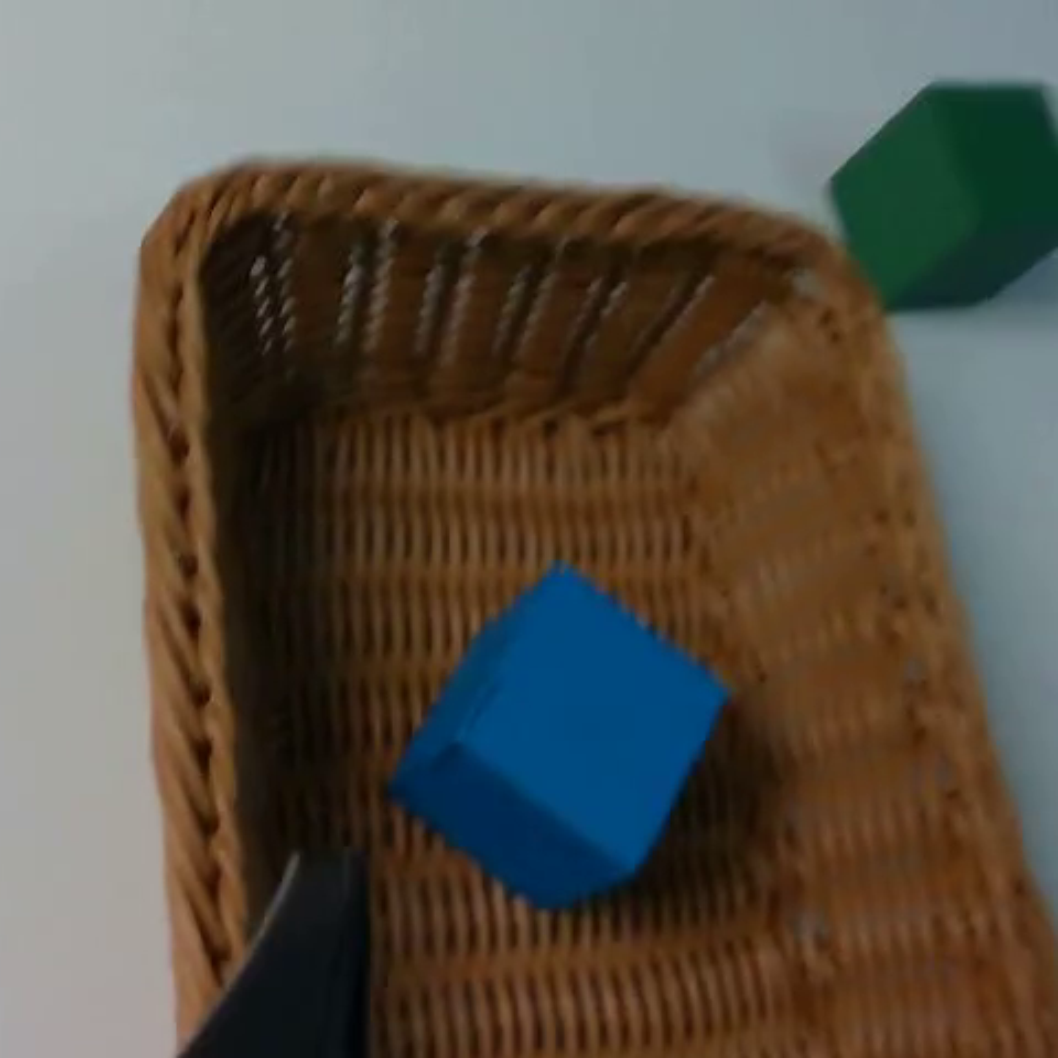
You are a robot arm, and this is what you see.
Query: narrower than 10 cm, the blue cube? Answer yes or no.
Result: Yes.
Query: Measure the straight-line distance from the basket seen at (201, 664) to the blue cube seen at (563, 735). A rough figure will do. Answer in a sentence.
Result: The 3D distance between the basket and the blue cube comes to 8 cm.
